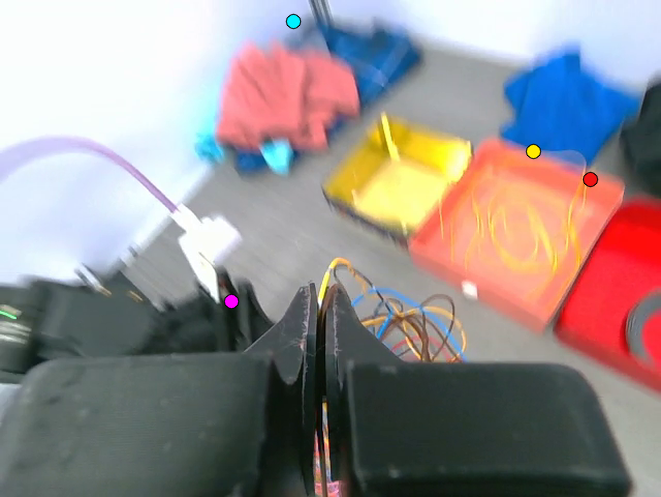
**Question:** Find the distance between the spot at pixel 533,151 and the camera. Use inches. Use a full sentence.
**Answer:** Measured from the camera, the spot at pixel 533,151 is 22.7 inches away.

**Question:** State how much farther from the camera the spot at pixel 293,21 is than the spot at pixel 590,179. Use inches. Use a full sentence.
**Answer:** Along the optical axis, the spot at pixel 293,21 is offset behind the spot at pixel 590,179 by 14.2 inches.

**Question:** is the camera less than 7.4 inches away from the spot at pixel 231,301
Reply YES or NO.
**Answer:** NO

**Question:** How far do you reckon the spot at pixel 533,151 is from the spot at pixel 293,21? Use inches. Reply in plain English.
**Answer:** Straight-line distance, the spot at pixel 533,151 to the spot at pixel 293,21: 22.9 inches.

